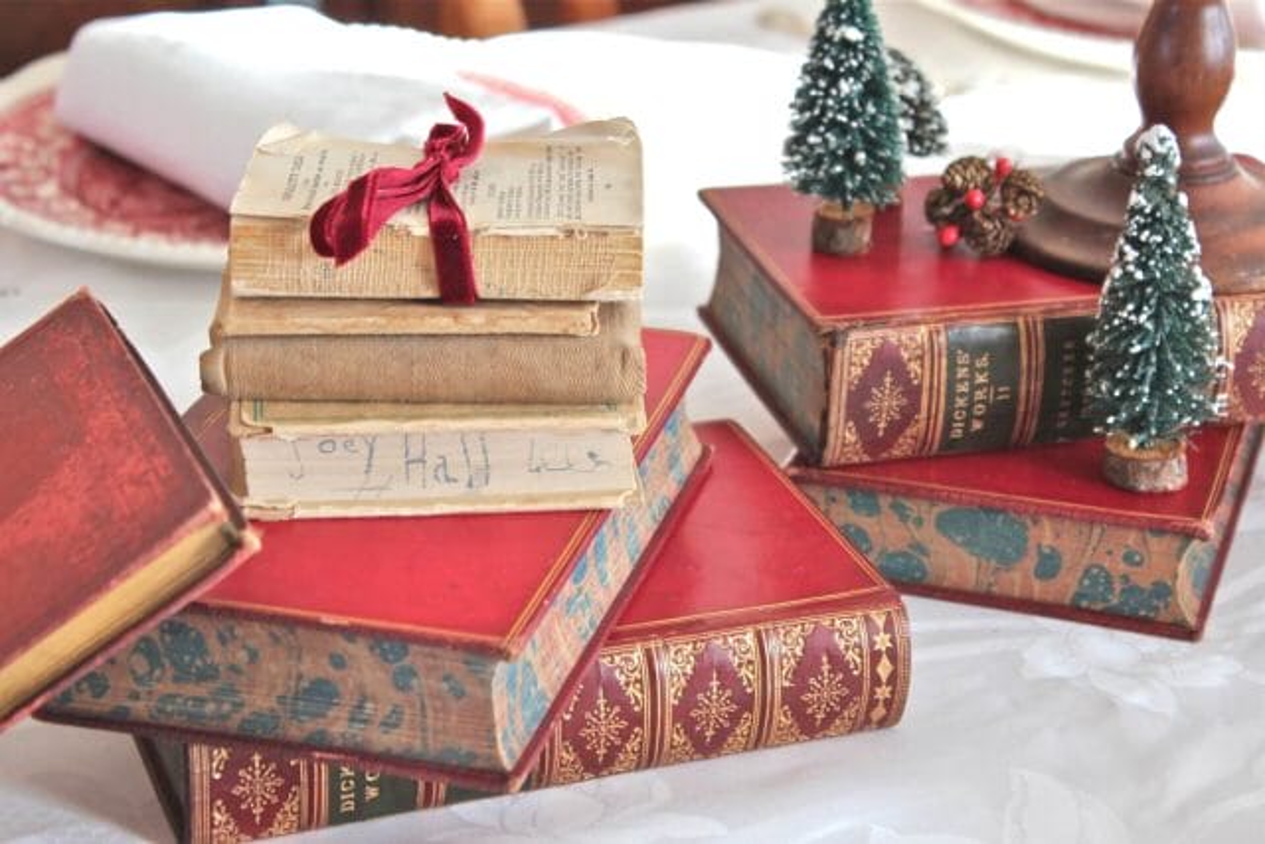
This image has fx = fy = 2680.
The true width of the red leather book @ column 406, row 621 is 138 mm.
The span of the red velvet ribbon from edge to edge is 57 mm.
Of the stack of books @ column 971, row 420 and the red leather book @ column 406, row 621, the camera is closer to the red leather book.
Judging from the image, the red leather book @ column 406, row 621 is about 210 mm long.
